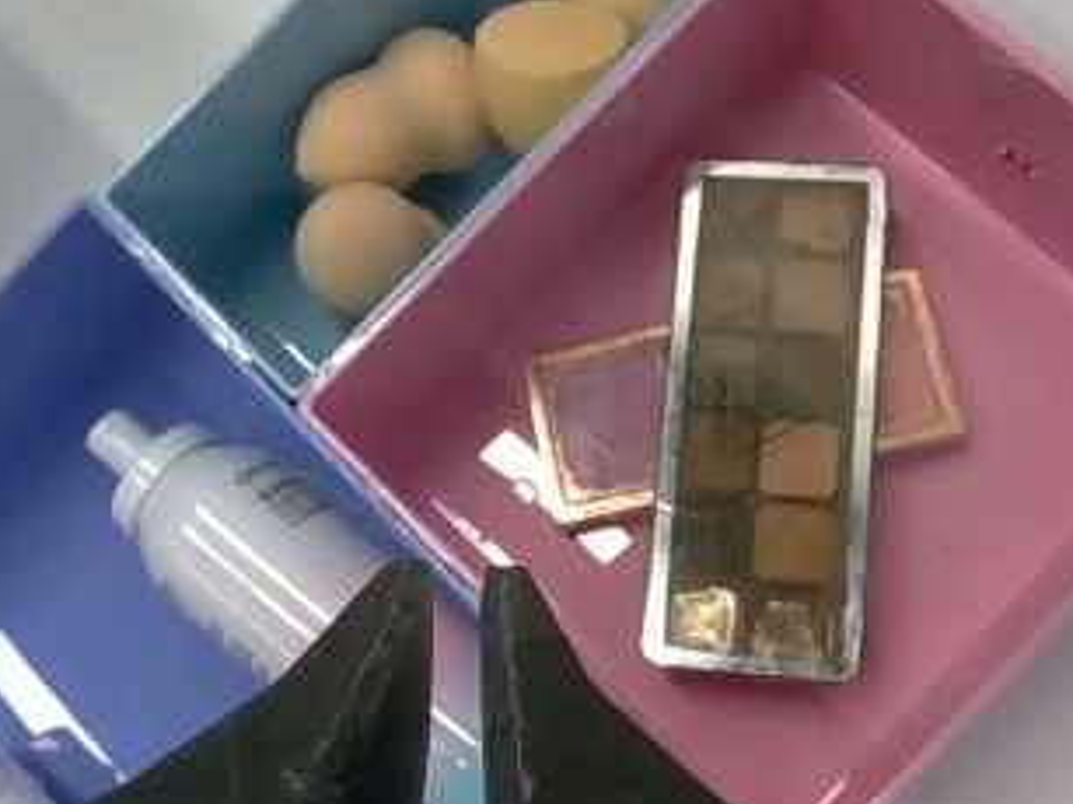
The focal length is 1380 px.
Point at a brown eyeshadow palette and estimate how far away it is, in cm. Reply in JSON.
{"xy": [781, 242], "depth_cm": 34.5}
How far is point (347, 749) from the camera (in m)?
0.099
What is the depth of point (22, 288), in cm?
33.2
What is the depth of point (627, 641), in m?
0.352
